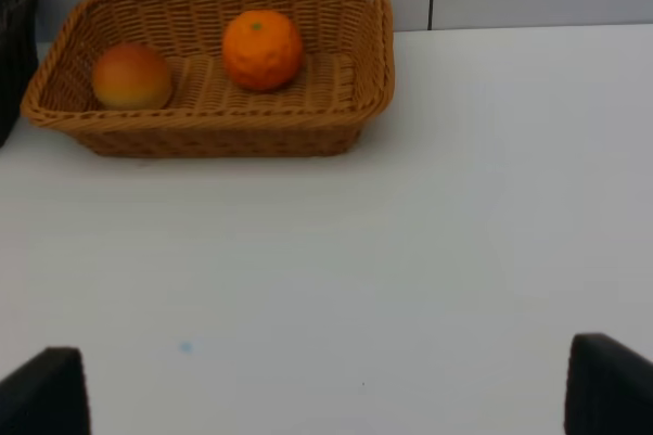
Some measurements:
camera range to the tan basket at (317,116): 48.9 cm
